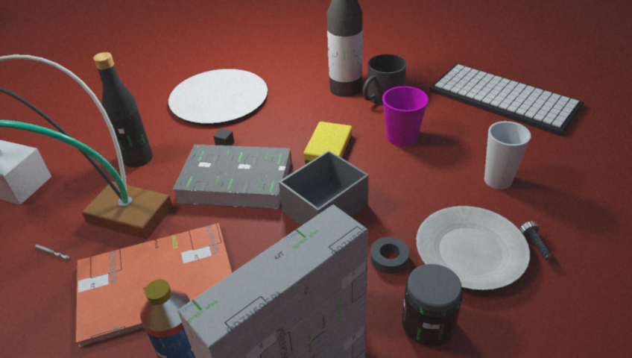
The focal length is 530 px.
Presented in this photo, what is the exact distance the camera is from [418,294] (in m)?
0.680

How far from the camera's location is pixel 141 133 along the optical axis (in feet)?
3.359

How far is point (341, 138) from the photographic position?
1.052 metres

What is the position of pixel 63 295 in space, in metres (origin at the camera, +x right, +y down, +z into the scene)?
(-0.396, 0.183, 0.826)

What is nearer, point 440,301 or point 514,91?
point 440,301

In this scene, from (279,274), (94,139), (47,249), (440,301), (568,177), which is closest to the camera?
(279,274)

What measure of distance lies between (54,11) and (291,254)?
1532mm

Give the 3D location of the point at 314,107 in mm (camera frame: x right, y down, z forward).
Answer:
(-4, -162, 1187)

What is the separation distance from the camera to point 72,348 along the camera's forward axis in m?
0.754

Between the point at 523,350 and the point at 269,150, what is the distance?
0.562 meters

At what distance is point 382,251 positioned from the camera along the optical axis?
0.856 m

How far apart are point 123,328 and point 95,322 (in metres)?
0.045

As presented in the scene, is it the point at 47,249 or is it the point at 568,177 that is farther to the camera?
the point at 568,177

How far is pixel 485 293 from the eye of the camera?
2.591 feet

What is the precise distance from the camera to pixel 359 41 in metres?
1.134

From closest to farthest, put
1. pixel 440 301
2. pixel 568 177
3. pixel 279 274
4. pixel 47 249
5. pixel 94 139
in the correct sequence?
1. pixel 279 274
2. pixel 440 301
3. pixel 47 249
4. pixel 568 177
5. pixel 94 139

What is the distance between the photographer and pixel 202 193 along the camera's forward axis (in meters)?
0.948

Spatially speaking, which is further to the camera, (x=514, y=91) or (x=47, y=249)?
(x=514, y=91)

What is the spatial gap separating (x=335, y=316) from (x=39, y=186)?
0.731 metres

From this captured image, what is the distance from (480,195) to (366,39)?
0.640 metres

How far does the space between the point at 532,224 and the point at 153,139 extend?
76.6 cm

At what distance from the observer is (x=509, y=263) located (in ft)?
2.682

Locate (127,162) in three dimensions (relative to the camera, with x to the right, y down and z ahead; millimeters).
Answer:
(-376, -32, 1051)
